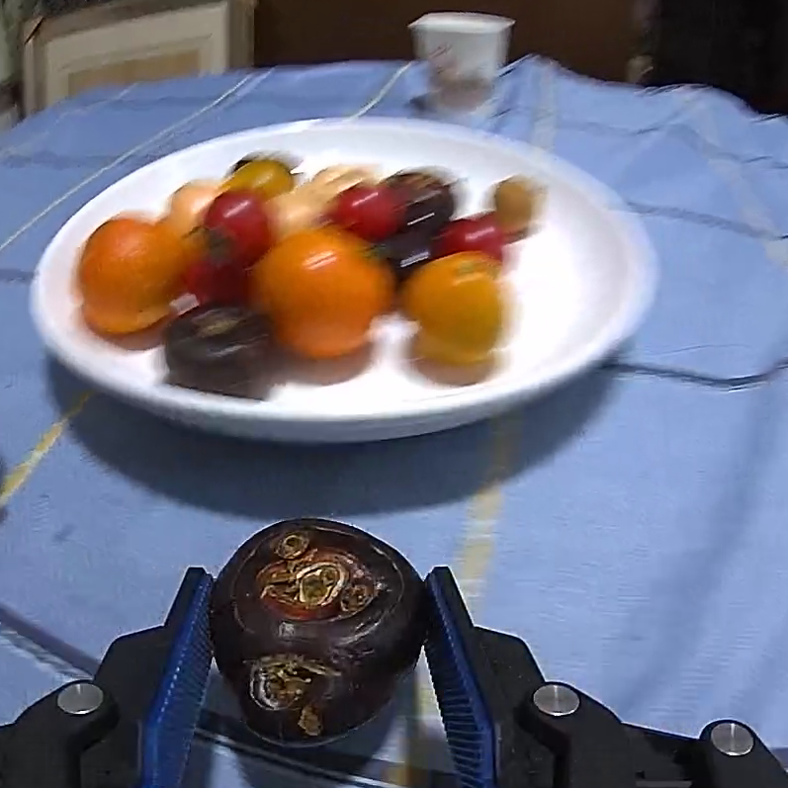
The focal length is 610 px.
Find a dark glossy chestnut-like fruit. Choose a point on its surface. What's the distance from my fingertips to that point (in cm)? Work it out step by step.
Where the fingertips would meet: pixel (326, 599), depth ~ 12.9 cm
Dark glossy chestnut-like fruit: pixel (314, 615), depth ~ 10.7 cm
Ahead = object depth - fingertip depth = 10.7 - 12.9 = -2.2 cm
Right of the fingertips ~ -0.2 cm
Down from the fingertips ~ -0.3 cm
Total distance = sqrt(ahead**2 + right**2 + down**2) = sqrt((-2.2)**2 + (-0.2)**2 + (-0.3)**2) = 2.2 cm
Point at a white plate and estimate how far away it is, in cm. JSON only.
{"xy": [583, 276], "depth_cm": 23.6}
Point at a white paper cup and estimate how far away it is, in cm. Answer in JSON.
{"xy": [463, 48], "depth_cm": 39.0}
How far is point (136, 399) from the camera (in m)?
0.171
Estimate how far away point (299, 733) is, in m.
0.102
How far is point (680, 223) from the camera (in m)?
0.302
